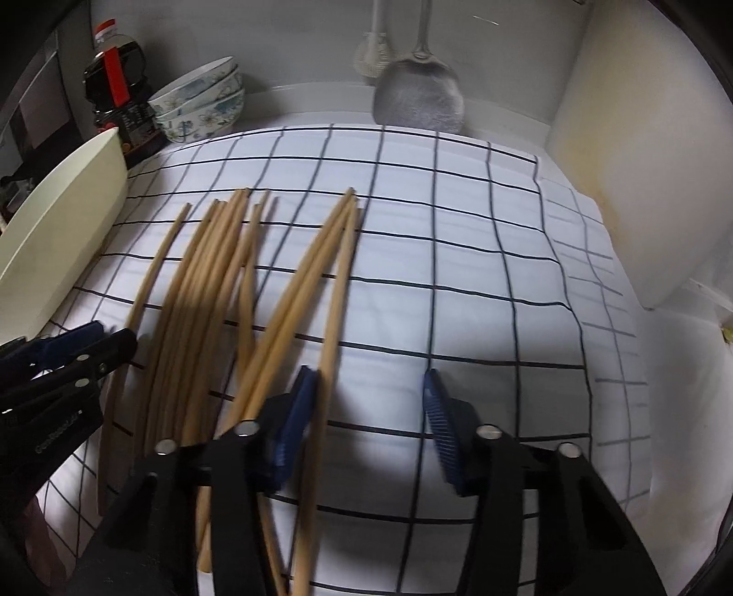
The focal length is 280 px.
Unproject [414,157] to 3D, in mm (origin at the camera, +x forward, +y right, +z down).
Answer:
(203, 38, -126)

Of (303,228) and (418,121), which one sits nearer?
(303,228)

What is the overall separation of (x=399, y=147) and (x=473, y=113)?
176 mm

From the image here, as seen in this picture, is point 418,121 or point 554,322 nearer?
point 554,322

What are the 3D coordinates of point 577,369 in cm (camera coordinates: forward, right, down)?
(12.1, 11.5, 3.1)

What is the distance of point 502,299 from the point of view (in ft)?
0.478

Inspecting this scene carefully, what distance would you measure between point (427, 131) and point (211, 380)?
24.2 centimetres

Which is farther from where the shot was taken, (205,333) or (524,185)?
(524,185)

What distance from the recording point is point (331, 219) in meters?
0.170

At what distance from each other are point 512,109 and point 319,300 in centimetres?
35.5

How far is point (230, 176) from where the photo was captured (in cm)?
20.3

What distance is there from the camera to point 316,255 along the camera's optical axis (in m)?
0.155

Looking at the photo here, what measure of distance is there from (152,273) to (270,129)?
0.168 meters

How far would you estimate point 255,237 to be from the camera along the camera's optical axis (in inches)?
6.52

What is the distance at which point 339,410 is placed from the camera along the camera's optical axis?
117mm

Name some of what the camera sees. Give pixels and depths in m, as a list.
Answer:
- chopsticks (215,293): 0.142 m
- checked cloth (458,284): 0.151 m

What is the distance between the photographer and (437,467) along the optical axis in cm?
10.4

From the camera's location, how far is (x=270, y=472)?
0.064 meters
